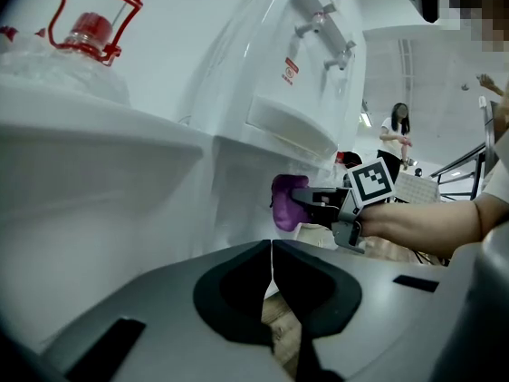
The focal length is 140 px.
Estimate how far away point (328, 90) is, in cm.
27.8
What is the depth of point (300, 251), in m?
0.08
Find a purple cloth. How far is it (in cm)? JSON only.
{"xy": [289, 212], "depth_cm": 28.2}
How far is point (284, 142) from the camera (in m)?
0.18
